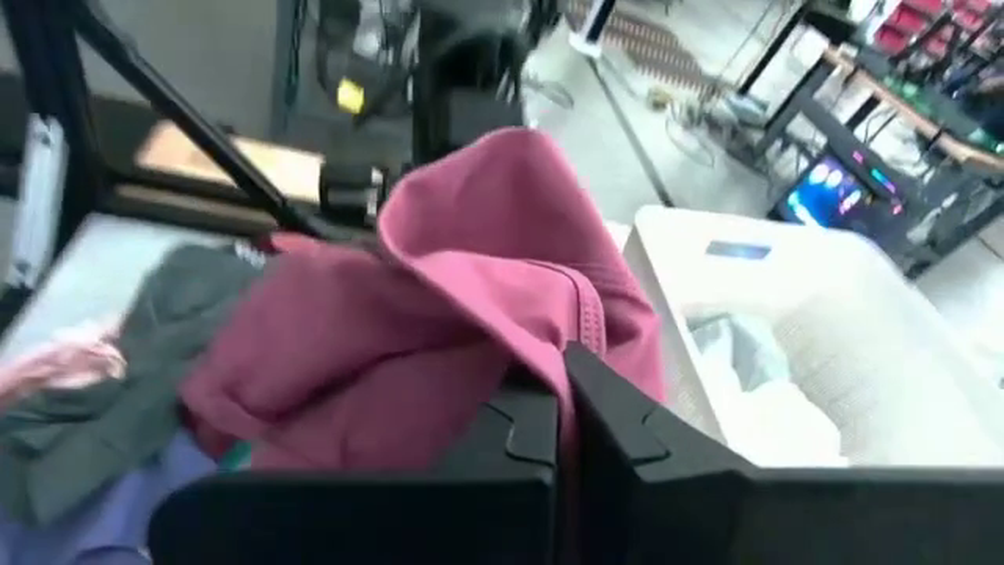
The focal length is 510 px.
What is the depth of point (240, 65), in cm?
207.1
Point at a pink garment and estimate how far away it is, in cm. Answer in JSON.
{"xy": [79, 360], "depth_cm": 37.2}
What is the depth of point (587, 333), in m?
0.11
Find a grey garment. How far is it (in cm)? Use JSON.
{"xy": [730, 335], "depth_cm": 53.0}
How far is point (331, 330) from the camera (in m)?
0.12
